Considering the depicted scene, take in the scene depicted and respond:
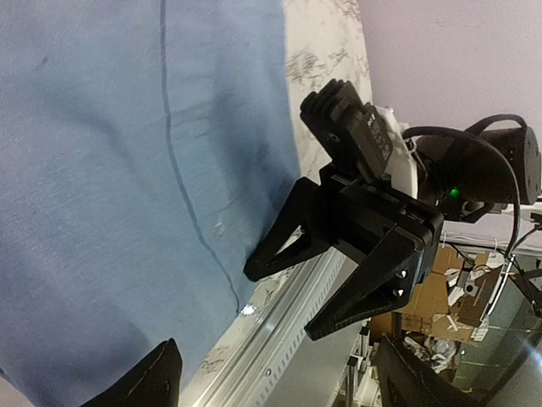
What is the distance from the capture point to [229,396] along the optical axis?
0.238m

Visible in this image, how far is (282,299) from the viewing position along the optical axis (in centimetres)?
31.1

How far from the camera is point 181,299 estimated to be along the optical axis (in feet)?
0.529

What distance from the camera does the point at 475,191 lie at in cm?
17.5

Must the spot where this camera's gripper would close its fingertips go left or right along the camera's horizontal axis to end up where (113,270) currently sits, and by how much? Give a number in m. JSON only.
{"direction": "left", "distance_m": 0.081}

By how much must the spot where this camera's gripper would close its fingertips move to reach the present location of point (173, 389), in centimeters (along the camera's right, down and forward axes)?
(-3.7, 1.0, -1.1)

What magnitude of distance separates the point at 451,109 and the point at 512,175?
529 mm

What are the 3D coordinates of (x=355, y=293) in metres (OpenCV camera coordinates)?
(0.044, 0.047, 0.150)

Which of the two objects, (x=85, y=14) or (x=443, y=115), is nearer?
(x=85, y=14)

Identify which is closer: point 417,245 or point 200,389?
point 417,245

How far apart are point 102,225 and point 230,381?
0.203 m

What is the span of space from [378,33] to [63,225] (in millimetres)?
680

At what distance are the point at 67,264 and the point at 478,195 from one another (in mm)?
255

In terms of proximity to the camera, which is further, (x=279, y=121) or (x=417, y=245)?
(x=279, y=121)

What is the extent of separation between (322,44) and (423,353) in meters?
3.513

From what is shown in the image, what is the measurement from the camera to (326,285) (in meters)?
0.434

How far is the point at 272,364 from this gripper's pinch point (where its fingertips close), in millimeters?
252

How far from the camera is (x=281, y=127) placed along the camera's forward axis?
23.9 cm

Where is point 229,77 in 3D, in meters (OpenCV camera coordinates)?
(-0.031, -0.089, 0.178)

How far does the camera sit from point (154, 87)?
132mm

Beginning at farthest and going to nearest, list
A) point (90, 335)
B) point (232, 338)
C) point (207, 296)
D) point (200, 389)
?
point (232, 338) > point (200, 389) > point (207, 296) > point (90, 335)

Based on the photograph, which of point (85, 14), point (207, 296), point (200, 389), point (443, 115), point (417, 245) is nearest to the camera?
point (85, 14)

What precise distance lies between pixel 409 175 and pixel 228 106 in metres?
0.126

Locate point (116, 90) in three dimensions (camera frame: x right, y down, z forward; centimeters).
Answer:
(-7.7, -5.7, 11.4)

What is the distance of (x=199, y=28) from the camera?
0.150 metres

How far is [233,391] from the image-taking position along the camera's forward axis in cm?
24.3

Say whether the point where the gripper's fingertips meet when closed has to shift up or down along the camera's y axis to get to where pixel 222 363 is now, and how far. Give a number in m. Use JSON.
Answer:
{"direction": "down", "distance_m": 0.083}
